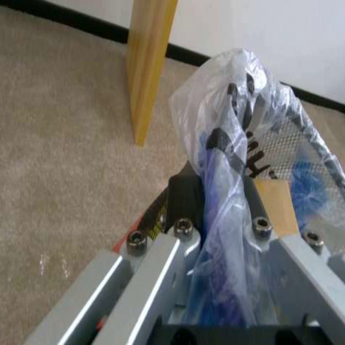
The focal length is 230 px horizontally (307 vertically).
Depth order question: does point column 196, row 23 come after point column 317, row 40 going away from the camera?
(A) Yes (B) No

(B) No

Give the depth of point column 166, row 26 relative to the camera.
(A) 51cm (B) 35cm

(A) 51cm

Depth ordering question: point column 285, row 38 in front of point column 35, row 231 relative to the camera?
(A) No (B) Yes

(A) No

